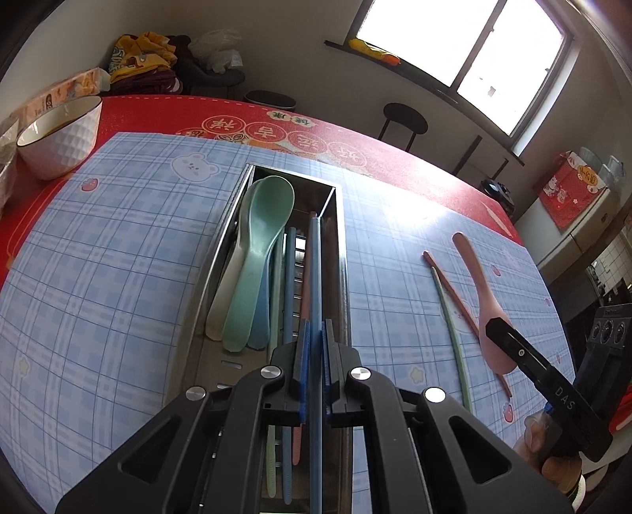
Query: Can you tell how far pixel (456,222) is from the camera, in inches?
Result: about 15 inches
Query: Measure the straight-line distance from pixel (350,375) to pixel (392,334). Measure in inches.
Result: about 5 inches
Query: Tell me the distance between the camera and pixel (350,375). Measure in inches.
Result: about 3 inches
Query: Pixel (458,100) is how far from pixel (181,285), in inches?
Result: about 63 inches
Query: What distance is there between pixel (364,462) and pixel (268,96), in inches?
Result: about 46 inches
Query: For this photo, is pixel (392,334) or pixel (181,285) closer to the camera?
Result: pixel (181,285)
Query: is pixel (364,462) nearer to camera compared to pixel (268,96)
Write 1 for yes and 0 for no.
Result: 1
